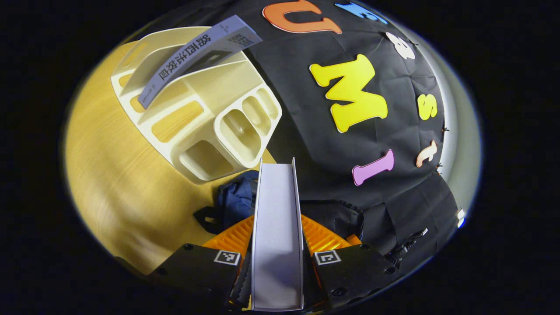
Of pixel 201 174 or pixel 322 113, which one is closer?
pixel 201 174

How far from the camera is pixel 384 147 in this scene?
1.810 ft

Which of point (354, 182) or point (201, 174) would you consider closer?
point (201, 174)

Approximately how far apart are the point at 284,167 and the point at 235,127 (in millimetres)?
152

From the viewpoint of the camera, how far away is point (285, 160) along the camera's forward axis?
0.68 m

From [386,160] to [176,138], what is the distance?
2.788 feet

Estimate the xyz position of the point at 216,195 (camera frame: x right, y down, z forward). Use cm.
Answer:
(-13.5, 8.9, 26.9)

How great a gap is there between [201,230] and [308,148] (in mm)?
531

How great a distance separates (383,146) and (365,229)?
590mm

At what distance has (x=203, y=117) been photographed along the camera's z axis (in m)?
0.30

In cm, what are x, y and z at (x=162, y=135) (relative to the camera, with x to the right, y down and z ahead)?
(-22.8, -5.3, 19.4)

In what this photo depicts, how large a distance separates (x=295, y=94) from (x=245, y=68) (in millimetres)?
264

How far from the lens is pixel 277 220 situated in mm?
111

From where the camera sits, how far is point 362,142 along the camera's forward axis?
0.56 metres

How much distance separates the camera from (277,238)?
0.318 ft

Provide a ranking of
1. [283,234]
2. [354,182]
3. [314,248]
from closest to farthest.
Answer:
[314,248]
[283,234]
[354,182]

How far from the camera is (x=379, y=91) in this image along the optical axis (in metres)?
0.43

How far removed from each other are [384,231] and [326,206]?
0.82 meters

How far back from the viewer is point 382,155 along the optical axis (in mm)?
568

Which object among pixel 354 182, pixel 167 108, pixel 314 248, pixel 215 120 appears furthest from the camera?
pixel 354 182

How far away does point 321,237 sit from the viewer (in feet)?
0.30

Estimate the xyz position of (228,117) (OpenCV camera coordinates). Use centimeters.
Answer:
(-9.6, -9.0, 23.6)

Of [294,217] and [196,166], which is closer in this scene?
[294,217]
